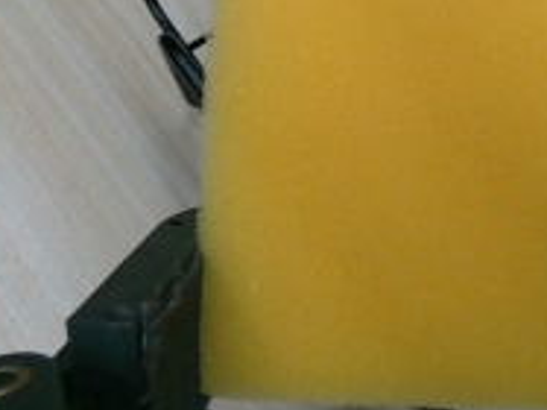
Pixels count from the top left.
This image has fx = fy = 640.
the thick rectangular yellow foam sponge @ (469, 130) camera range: 74 mm
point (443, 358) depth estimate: 75 mm
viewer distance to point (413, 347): 75 mm
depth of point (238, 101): 81 mm
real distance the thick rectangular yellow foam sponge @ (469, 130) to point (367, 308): 25 mm
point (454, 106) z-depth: 74 mm
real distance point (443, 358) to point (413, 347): 4 mm
